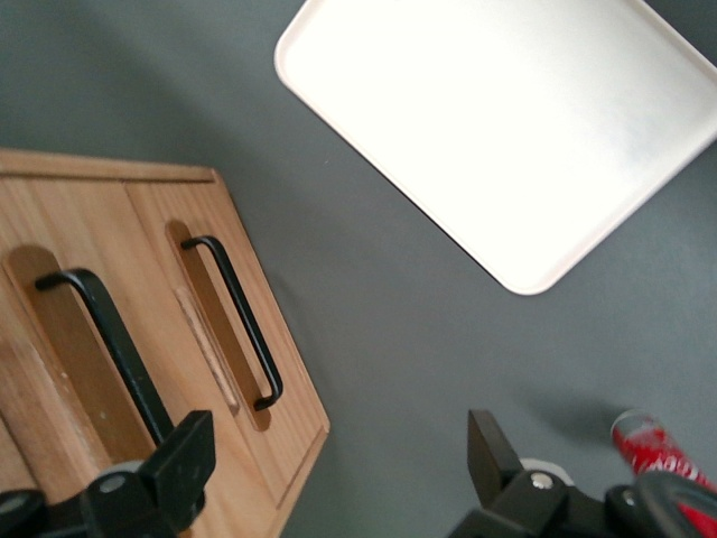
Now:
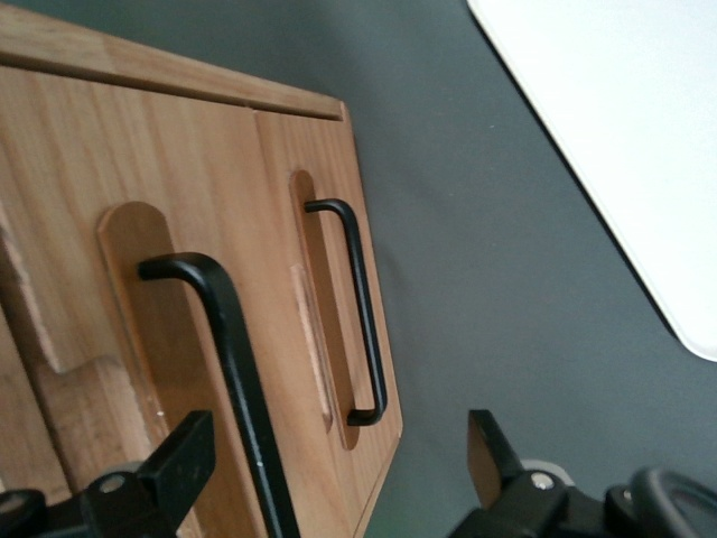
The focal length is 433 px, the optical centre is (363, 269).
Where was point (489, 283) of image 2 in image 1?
[359, 280]
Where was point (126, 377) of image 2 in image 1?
[36, 354]
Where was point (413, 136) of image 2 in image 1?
[272, 182]
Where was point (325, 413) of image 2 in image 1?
[232, 402]
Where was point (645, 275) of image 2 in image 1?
[464, 243]
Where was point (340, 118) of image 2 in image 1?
[212, 181]
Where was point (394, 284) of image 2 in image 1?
[289, 301]
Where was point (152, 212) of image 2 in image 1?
[43, 251]
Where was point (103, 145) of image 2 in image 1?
[1, 213]
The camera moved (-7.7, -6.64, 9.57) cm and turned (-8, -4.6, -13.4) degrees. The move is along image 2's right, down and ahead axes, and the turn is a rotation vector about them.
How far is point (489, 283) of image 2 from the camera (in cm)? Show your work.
Same point in image 1: (359, 280)
Lens distortion: small
With the camera's turn undone = (359, 280) rotated by (8, 4.6, 13.4) degrees = (398, 223)
Shift in x = 398 - 489 = -91 px
Pixels from centre = 398 - 363 = 35 px
Depth = (focal length * move right - pixels from centre * move ahead) / shift = (433 * (-7.7) - 35 * 9.57) / (-91) = (-3334.1 - 334.95) / (-91) = -3669.05 / (-91) = 40.3 cm
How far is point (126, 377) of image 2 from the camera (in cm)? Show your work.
Same point in image 1: (36, 354)
Lens distortion: small
With the camera's turn undone = (36, 354) rotated by (8, 4.6, 13.4) degrees = (86, 221)
Shift in y = 221 - 377 = -156 px
Pixels from centre = 221 - 269 = -48 px
Depth = (focal length * move down - pixels from centre * move ahead) / shift = (433 * (-6.64) - (-48) * 9.57) / (-156) = (-2875.12 - (-459.36)) / (-156) = -2415.76 / (-156) = 15.5 cm
